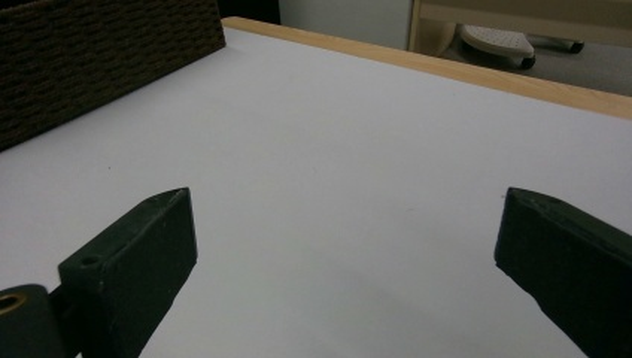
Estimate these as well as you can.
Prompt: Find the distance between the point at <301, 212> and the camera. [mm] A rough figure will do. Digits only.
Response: 264

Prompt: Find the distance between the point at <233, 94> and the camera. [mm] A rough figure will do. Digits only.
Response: 417

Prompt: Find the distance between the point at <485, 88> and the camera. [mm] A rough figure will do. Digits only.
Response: 375

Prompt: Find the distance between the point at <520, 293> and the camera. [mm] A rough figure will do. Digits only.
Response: 200

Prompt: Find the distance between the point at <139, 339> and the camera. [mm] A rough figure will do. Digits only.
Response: 68

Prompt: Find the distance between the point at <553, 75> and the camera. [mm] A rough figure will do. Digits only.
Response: 1495

